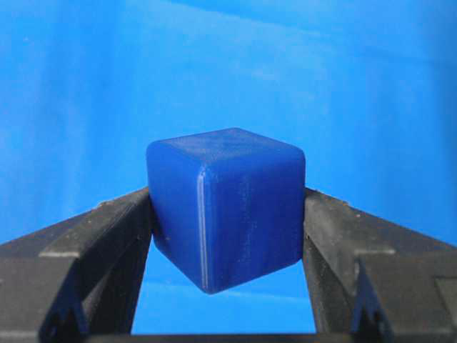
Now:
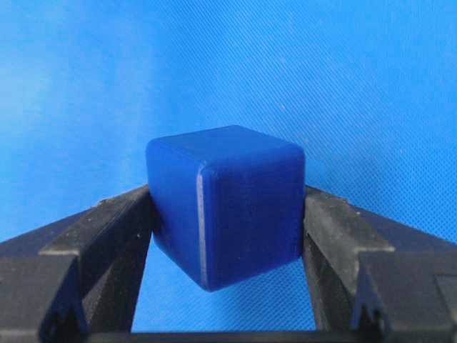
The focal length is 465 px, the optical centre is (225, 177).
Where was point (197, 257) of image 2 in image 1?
moved
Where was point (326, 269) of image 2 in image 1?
on the gripper
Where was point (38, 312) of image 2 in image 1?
on the gripper
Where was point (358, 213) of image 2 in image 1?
on the gripper
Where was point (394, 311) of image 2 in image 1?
on the gripper
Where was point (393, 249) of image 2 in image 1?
on the gripper
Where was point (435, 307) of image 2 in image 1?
on the gripper
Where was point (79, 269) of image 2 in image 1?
on the gripper
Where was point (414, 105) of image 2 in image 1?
hidden
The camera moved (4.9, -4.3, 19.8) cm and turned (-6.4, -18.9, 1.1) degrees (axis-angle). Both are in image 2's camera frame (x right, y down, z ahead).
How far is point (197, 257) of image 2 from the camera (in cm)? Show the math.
In image 1: it moved, so can't triangulate
Depth ≈ 12.0 cm
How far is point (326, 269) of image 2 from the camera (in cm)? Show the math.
In image 1: it moves with the camera, so can't triangulate
Depth ≈ 12.7 cm
